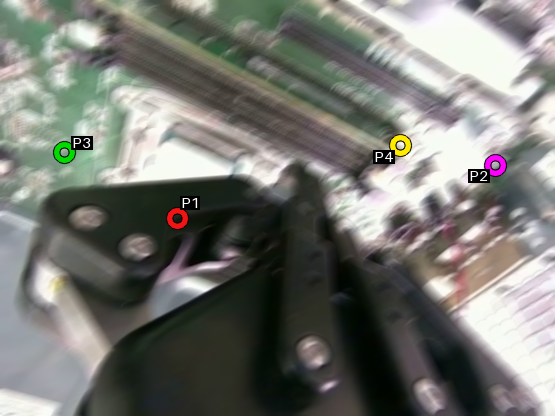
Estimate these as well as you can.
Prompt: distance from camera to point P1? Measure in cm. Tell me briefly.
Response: Point P1 sits about 8.8 centimeters away.

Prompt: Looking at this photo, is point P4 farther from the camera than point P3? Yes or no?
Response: no

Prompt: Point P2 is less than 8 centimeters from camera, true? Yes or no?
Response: no

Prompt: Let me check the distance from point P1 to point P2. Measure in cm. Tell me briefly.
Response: Best guess: 16.6 centimeters.

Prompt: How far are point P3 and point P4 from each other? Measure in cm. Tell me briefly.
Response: I'd say 18.7 centimeters.

